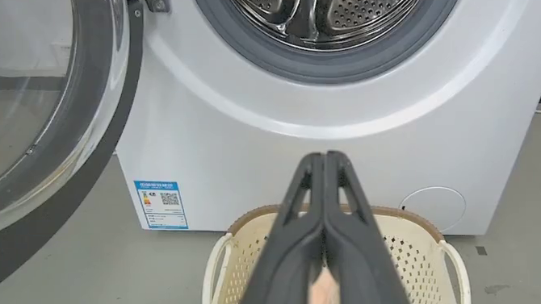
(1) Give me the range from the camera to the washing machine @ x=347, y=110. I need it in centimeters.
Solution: ~55.6 centimeters
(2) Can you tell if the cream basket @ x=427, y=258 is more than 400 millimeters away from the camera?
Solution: yes
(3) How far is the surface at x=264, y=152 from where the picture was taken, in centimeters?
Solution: ~59.8 centimeters
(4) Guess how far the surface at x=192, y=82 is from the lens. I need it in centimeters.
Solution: ~55.3 centimeters
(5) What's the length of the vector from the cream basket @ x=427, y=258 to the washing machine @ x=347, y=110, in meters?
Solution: ~0.240 meters
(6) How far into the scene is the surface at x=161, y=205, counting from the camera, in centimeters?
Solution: ~69.1 centimeters
